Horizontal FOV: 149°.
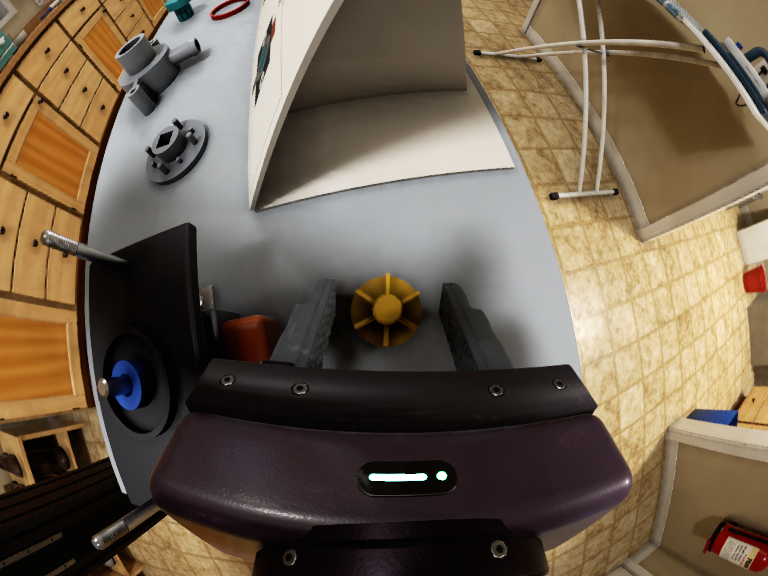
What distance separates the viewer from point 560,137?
3.576 feet

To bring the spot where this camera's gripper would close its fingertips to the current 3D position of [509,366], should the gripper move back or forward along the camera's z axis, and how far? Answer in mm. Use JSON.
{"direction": "back", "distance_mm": 67}

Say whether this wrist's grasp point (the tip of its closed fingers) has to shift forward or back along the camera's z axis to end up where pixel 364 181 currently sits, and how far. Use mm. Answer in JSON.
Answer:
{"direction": "forward", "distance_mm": 21}

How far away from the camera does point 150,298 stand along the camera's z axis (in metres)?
0.102

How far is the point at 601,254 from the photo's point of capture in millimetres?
997

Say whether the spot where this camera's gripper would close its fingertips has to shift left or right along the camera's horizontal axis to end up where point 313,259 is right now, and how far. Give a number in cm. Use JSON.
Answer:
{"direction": "left", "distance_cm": 4.6}

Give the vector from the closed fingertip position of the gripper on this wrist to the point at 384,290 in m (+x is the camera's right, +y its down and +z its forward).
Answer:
(-0.002, -0.003, 0.010)

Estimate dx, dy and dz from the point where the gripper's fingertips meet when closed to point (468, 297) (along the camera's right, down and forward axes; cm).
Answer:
(5.0, 0.1, 1.3)

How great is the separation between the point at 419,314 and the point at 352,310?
4.0cm

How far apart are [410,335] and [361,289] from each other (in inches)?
1.56

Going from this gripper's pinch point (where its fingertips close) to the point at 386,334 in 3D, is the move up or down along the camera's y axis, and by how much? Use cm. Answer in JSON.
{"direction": "down", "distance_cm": 2.1}

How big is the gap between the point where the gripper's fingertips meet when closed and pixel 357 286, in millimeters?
23

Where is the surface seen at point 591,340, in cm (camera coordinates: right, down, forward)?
(81.4, 20.6, 93.6)

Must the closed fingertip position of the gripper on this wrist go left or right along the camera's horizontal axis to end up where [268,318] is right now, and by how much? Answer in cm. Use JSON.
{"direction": "left", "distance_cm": 6.5}

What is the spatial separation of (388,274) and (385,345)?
0.129 feet

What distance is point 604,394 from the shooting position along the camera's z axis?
90.0 centimetres

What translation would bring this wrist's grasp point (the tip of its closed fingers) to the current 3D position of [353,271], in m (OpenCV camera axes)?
(-0.021, -0.015, 0.014)

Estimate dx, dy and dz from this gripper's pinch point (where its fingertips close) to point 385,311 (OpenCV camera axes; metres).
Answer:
(-0.002, 0.008, -0.008)

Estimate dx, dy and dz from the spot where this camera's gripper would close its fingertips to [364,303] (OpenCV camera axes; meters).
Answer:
(-0.014, 0.004, 0.008)

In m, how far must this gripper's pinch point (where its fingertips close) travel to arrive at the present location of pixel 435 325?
0.035
